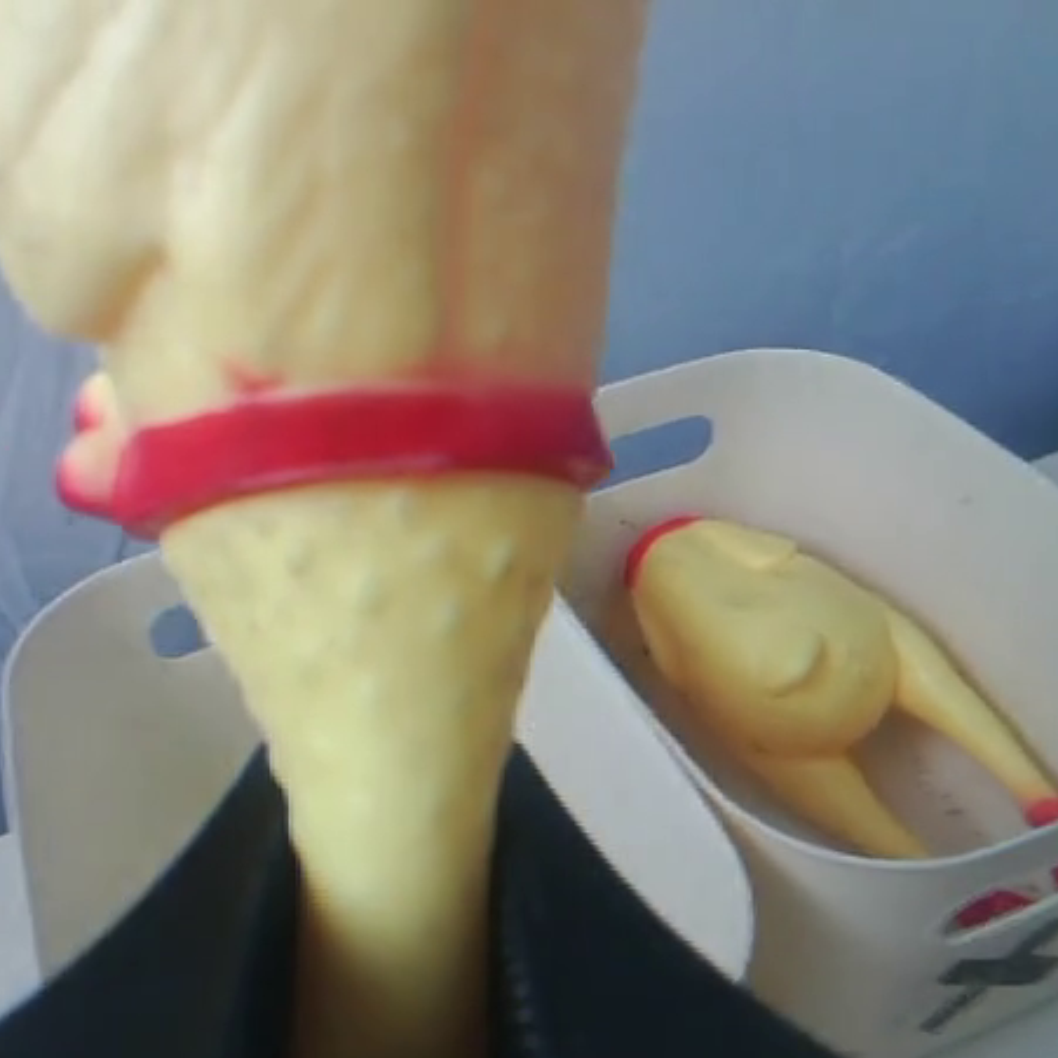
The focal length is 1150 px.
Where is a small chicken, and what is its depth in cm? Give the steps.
Position in the image: (789, 658)
Endpoints: (752, 771), (914, 624)
Size in pixels = √((914 − 752)² + (771 − 624)²) = 219 px
Physical size ≈ 8.5 cm
Depth = focal length × physical size ÷ size in pixels = 1150 × 8.5 ÷ 219 = 44.6 cm
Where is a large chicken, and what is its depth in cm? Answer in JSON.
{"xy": [320, 216], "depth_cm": 8.1}
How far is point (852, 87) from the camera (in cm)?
61.8
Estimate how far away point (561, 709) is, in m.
0.386
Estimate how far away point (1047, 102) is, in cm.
64.6
